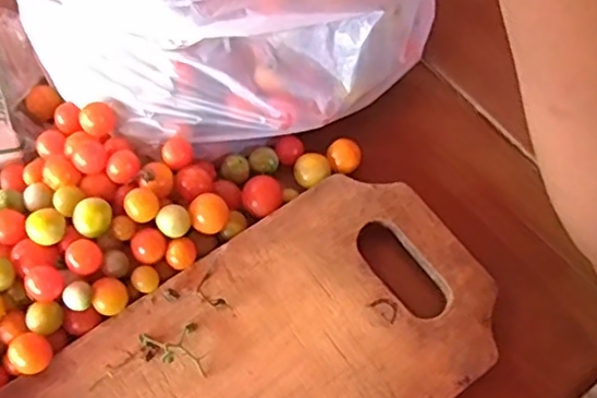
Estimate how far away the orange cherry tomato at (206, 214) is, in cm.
33.9
